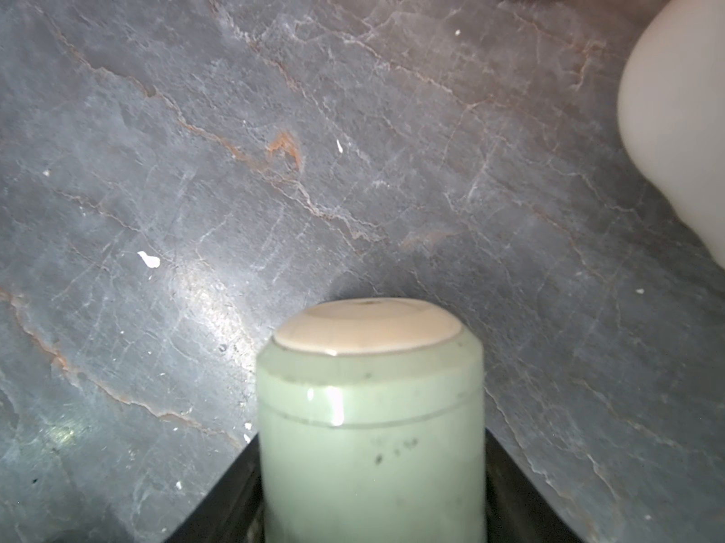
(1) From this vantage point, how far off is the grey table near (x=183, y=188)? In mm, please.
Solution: 149 mm
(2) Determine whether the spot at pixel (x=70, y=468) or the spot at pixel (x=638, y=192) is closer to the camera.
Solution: the spot at pixel (x=638, y=192)
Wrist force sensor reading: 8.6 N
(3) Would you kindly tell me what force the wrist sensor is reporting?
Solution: It reports 8.6 N.
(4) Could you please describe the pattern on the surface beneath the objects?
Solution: It has a marble-like pattern of thin pale and rusty-brown veins on dark grey.
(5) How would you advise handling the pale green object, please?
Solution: Please hold it by its sides with a gentle, steady grip, as its glossy surface may be slippery.
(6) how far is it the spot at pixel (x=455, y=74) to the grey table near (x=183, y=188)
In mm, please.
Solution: 137 mm
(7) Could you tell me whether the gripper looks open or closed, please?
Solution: It appears to be closed around the pale green object, with a dark finger on each side.
